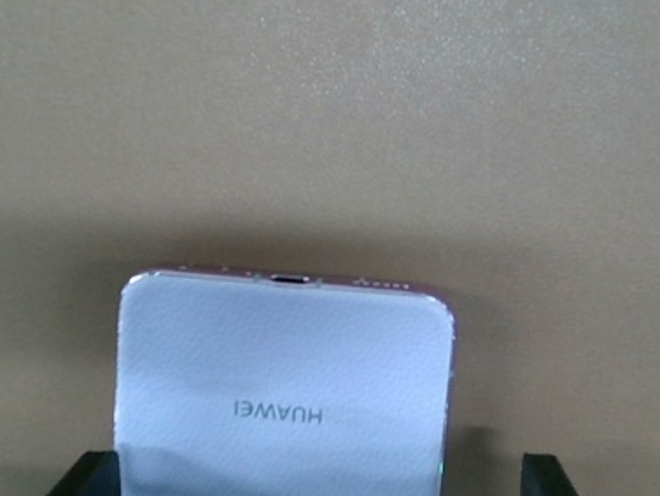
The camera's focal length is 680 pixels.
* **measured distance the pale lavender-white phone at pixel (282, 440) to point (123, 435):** 1.4 inches
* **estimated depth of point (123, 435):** 6.1 inches
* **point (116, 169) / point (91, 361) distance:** 1.9 inches
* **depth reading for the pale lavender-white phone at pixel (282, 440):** 6.0 inches
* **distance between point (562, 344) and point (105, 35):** 5.1 inches
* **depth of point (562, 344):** 6.5 inches
